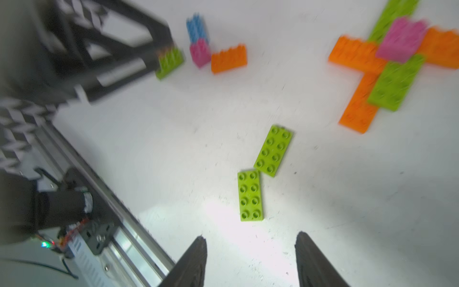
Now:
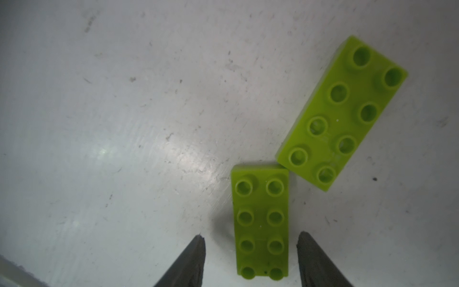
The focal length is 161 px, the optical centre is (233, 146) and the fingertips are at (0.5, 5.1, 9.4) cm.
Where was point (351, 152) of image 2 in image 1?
[277, 160]
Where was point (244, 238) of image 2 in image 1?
[242, 199]
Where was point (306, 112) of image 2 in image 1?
[261, 148]
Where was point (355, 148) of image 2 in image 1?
[279, 158]
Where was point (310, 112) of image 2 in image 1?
[262, 148]
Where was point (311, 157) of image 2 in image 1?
[264, 163]
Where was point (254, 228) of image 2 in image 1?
[246, 194]
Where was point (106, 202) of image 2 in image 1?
[189, 194]
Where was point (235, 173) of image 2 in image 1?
[238, 173]
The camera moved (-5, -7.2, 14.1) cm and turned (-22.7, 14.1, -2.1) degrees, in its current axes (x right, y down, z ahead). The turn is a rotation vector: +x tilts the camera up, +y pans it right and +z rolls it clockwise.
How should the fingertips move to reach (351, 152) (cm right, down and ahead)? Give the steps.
Match in image 1: (277, 160)
Lens distortion: small
With the camera's turn undone = (277, 160) rotated by (22.7, -14.1, 2.1) degrees = (237, 96)
Shift in x = 237 - 351 = -114 px
Pixels from centre = 237 - 233 = 4 px
Depth = (focal length * move right - pixels from centre * move ahead) / shift = (161 * (-5) - 4 * 14.1) / (-114) = (-805 - 56.4) / (-114) = -861.4 / (-114) = 7.6 cm
Right of the camera = (x - centre x) * depth / focal length = (351 - 233) * 7.6 / 161 = 5.6 cm
Down from the camera = (y - centre y) * depth / focal length = (152 - 146) * 7.6 / 161 = 0.3 cm
Offset = (right, down, depth) - fingertips = (5.6, 0.3, 7.6) - (0.5, 5.1, 9.4) = (5.1, -4.8, -1.8) cm
Would the fingertips close on that exact spot? no
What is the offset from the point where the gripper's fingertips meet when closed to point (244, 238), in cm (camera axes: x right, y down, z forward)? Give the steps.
Match in image 1: (242, 199)
Lens distortion: small
With the camera's turn undone = (242, 199) rotated by (22.7, -14.1, 2.1) degrees = (201, 133)
Shift in y = 133 - 238 = -105 px
Pixels from centre = 133 - 146 = -13 px
Depth = (focal length * move down - pixels from centre * move ahead) / shift = (161 * (-7.2) - (-13) * 14.1) / (-105) = (-1159.2 - (-183.3)) / (-105) = -975.9 / (-105) = 9.3 cm
Right of the camera ~ 0.6 cm
Down from the camera ~ 5.0 cm
Offset = (right, down, depth) - fingertips = (0.6, 5.0, 9.3) - (0.5, 5.1, 9.4) = (0.1, -0.1, -0.1) cm
Would the fingertips close on that exact spot? yes
